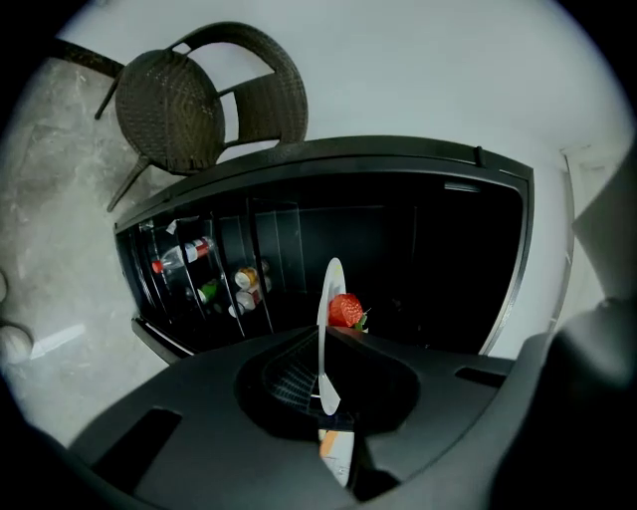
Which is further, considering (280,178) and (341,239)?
(341,239)

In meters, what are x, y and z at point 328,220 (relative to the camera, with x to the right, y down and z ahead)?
(0.026, -0.096, 0.420)

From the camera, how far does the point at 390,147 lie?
10.6cm

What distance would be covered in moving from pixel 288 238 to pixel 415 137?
0.379 meters

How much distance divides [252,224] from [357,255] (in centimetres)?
31.6

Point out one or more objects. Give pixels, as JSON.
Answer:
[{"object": "plate", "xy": [327, 300]}]

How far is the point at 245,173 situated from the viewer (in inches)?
5.33

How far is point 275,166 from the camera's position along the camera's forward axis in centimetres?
12.8

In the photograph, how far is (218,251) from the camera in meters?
0.218

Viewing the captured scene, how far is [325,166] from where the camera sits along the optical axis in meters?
0.121

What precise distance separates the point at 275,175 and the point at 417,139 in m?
0.134

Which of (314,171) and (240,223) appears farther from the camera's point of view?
(240,223)

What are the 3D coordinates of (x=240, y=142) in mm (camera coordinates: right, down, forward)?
(-298, -420, 451)

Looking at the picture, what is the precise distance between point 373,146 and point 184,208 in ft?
0.912

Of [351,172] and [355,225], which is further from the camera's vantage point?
[355,225]

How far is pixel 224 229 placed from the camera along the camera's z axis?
1.564 ft

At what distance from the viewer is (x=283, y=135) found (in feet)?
1.475

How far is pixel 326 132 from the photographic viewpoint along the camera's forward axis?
50.7 centimetres
